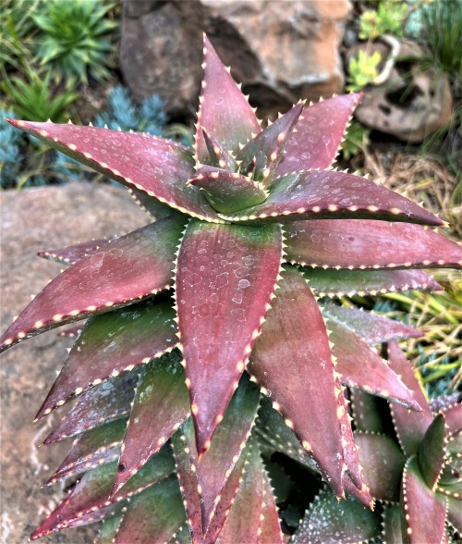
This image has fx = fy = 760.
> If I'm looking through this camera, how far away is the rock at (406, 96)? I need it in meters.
1.773 metres
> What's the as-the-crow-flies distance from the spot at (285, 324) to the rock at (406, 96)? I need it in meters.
1.083 metres
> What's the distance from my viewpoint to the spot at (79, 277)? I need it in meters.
0.854 metres
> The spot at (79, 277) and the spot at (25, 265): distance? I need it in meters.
0.512 metres
